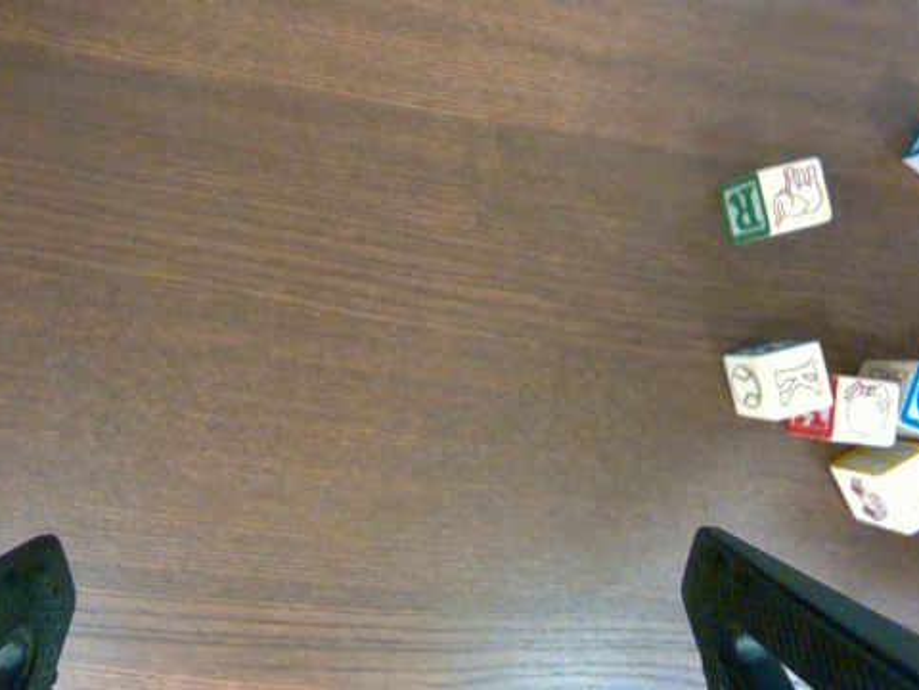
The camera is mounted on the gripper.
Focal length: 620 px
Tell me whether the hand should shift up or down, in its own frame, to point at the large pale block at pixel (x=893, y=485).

Down.

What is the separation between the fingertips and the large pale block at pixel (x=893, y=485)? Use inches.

About 11.9 inches.

